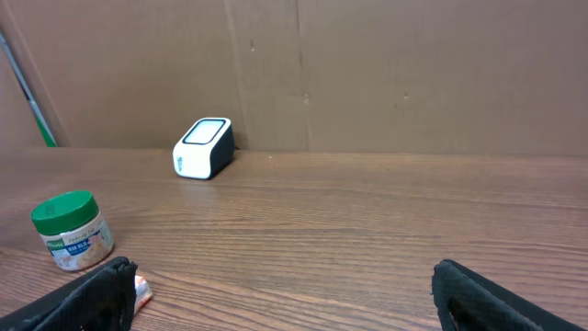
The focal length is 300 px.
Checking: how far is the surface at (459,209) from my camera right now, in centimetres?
That's 41.4 cm.
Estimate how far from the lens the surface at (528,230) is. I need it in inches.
It's about 14.2 in away.
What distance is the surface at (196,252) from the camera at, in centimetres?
About 39.1 cm from the camera.
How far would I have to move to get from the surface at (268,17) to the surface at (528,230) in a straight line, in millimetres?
Straight line: 528 mm.
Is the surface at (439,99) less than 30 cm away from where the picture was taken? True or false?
False.
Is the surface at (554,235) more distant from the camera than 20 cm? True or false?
True.
